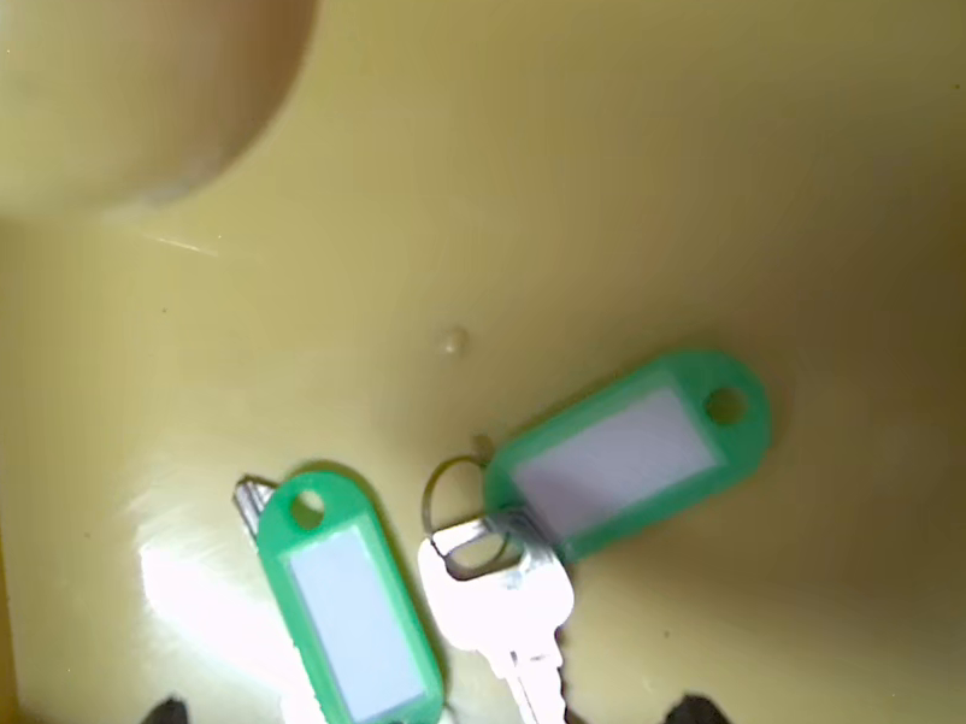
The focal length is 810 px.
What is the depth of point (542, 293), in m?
0.135
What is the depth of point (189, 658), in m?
0.152
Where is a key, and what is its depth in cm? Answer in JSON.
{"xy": [501, 614], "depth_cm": 13.7}
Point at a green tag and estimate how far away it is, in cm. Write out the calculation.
Pixel: (670, 434)
Edges: (524, 507), (762, 388)
Size in pixels = sqrt((762 - 524)^2 + (507 - 388)^2) = 266 px
True size: about 4.2 cm
Depth = focal length * true size / size in pixels = 810 * 4.2 / 266 = 12.8 cm
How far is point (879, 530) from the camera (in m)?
0.127
